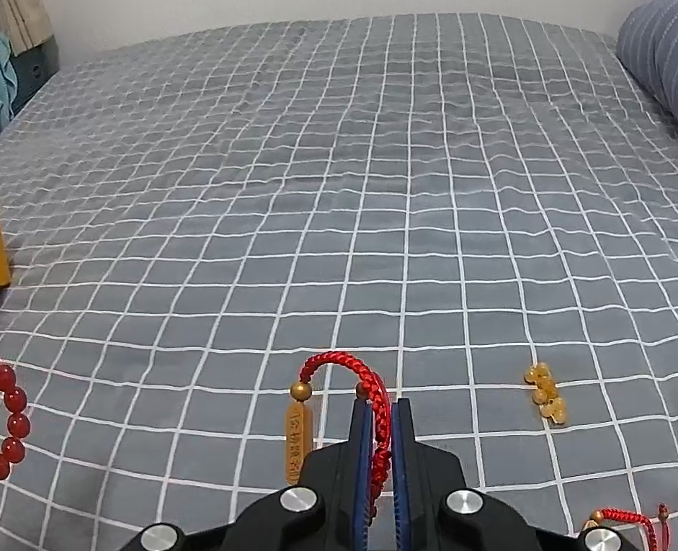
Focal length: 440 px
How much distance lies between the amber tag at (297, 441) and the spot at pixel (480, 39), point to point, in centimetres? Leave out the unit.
87.7
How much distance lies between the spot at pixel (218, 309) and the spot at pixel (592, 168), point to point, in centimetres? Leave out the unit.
47.8
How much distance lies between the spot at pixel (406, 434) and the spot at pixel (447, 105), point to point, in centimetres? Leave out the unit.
64.3
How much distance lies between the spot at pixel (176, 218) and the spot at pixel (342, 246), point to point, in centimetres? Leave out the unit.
20.4
